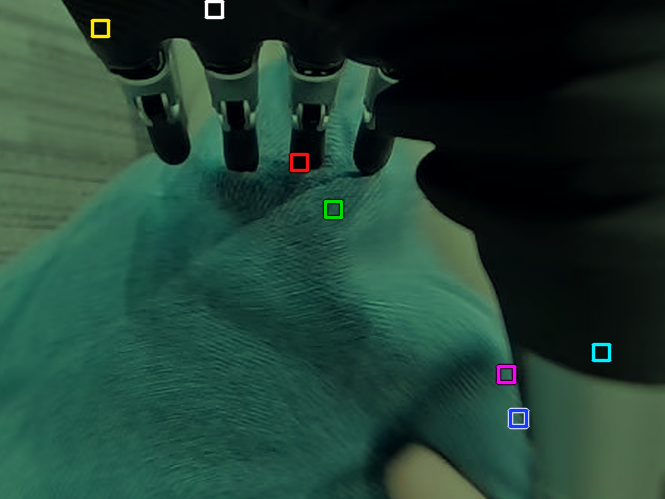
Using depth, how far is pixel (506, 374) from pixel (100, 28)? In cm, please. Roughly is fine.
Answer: 15 centimetres
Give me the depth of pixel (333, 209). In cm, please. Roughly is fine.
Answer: 18 centimetres
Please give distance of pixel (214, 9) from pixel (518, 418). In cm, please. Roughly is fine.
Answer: 14 centimetres
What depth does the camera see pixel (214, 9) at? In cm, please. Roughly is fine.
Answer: 9 centimetres
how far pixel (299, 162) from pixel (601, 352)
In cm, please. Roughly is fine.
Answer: 13 centimetres
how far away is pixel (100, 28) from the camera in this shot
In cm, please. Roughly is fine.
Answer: 9 centimetres
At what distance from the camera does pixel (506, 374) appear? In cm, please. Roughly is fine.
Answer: 15 centimetres
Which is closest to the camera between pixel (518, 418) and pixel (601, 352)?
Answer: pixel (601, 352)
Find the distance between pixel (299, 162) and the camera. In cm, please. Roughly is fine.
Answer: 17 centimetres
